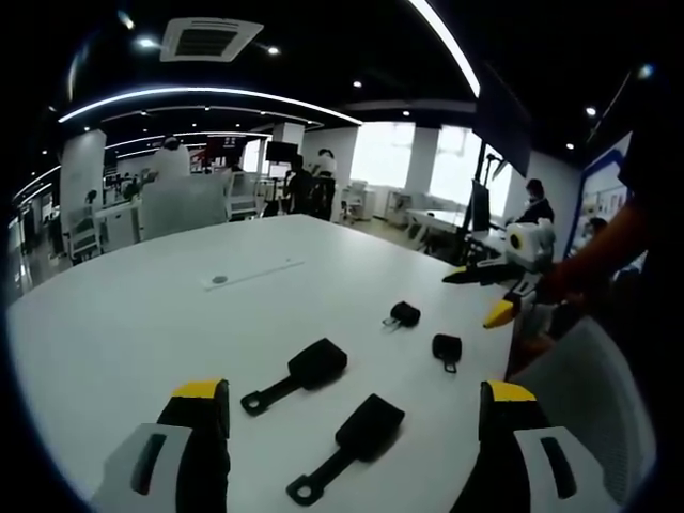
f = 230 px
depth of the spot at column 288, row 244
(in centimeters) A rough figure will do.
75 cm
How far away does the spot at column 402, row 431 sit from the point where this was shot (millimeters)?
219 mm
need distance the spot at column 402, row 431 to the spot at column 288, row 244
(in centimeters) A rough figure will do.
67 cm
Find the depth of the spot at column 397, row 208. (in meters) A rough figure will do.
4.55 m
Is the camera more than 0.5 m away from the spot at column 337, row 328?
no
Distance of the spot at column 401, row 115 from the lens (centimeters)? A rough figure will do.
431 cm
